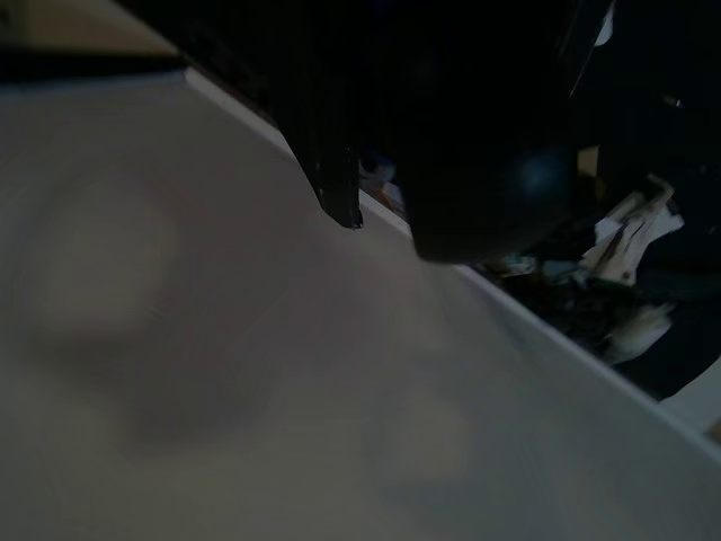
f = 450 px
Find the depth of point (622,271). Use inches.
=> 27.9
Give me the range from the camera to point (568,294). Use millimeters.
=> 728
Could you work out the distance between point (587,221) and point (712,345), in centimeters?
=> 46.0
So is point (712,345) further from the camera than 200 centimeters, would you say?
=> nope
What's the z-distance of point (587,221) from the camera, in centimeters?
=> 63.2
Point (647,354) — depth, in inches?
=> 32.8
